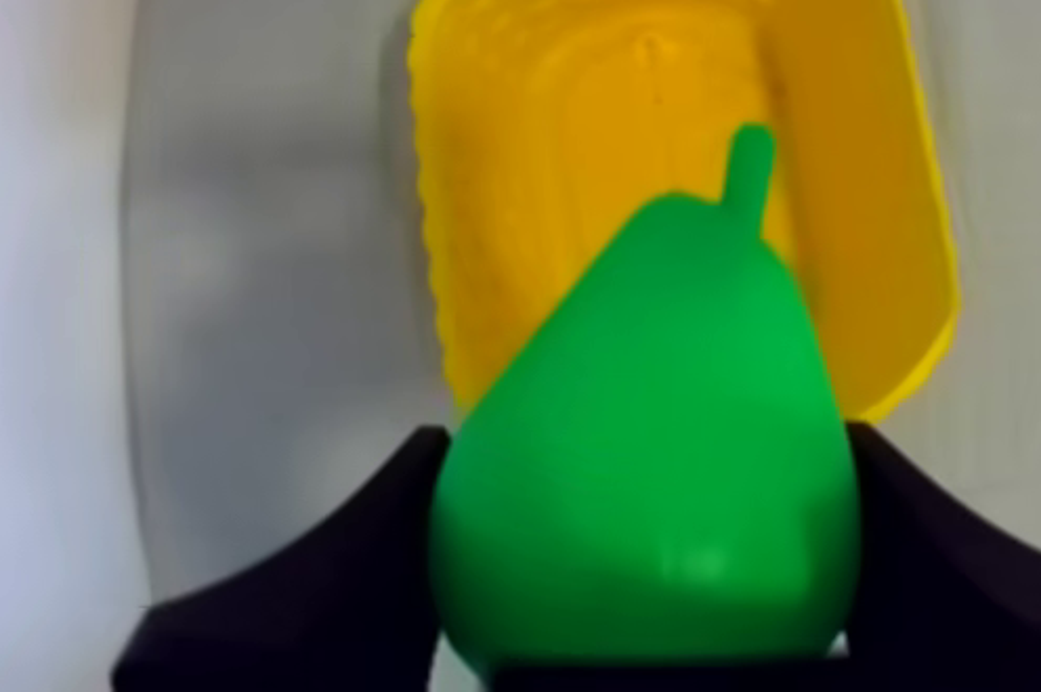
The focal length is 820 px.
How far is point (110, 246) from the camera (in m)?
0.412
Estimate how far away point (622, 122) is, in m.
0.399
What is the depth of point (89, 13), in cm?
38.1
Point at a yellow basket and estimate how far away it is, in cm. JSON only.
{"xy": [632, 26], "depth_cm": 39.2}
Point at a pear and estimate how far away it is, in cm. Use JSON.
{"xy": [578, 581], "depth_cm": 9.5}
